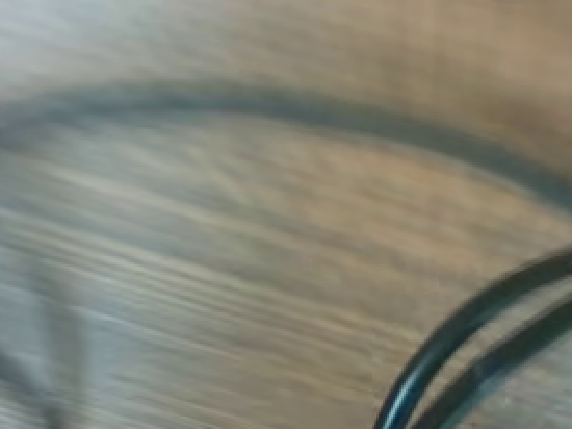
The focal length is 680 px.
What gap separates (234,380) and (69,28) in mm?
67

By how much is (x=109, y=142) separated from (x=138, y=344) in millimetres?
39

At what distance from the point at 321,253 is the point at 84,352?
5.2 cm

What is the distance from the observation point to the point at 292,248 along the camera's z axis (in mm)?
116

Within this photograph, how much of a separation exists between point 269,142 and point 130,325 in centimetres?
4.6

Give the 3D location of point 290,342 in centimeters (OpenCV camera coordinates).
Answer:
(0.1, 2.3, 12.3)

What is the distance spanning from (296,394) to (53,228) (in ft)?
0.174

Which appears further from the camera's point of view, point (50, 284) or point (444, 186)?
point (50, 284)

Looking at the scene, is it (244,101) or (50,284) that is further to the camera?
(50,284)

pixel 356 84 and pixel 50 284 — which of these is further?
pixel 50 284

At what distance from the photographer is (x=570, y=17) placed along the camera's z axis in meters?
0.093

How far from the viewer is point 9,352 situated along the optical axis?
0.137 metres

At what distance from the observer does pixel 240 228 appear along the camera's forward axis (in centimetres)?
11.7

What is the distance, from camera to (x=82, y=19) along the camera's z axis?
0.109m

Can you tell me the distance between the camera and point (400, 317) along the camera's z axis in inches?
4.59

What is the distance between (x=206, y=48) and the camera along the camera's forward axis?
0.350ft

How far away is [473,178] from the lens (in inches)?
4.12

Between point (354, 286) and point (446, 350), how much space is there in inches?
0.79

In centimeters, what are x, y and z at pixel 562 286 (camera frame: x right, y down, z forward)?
(4.6, 1.2, 10.8)

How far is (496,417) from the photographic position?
120 millimetres

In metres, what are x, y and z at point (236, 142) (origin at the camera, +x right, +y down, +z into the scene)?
(-0.008, -0.012, 0.111)
